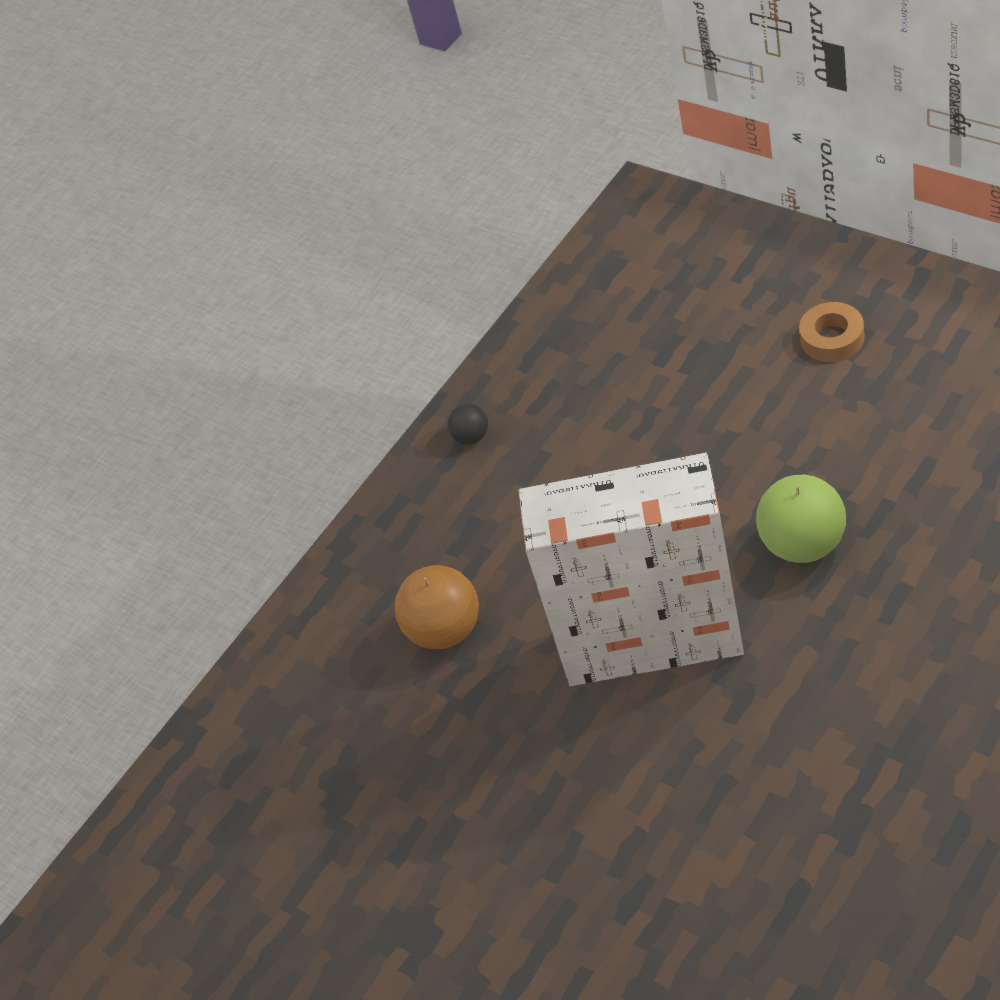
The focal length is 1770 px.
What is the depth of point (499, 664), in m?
1.576
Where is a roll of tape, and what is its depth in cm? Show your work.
Pixel: (831, 344)
Endpoints: (800, 332), (863, 332)
Size in pixels = 863 - 800 = 63 px
Physical size ~ 6.0 cm
Depth = focal length * physical size / size in pixels = 1770 * 6.0 / 63 = 168.6 cm
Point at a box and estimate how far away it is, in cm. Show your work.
Pixel: (632, 569)
Endpoints: (538, 589), (726, 553)
Size in pixels = sqrt((726 - 538)**2 + (589 - 553)**2) = 191 px
Physical size ~ 15.4 cm
Depth = focal length * physical size / size in pixels = 1770 * 15.4 / 191 = 142.7 cm
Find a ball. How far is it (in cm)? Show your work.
Pixel: (467, 424)
Endpoints: (447, 424), (487, 424)
Size in pixels = 487 - 447 = 40 px
Physical size ~ 3.9 cm
Depth = focal length * physical size / size in pixels = 1770 * 3.9 / 40 = 172.6 cm
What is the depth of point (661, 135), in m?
2.983
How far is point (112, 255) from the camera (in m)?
3.080
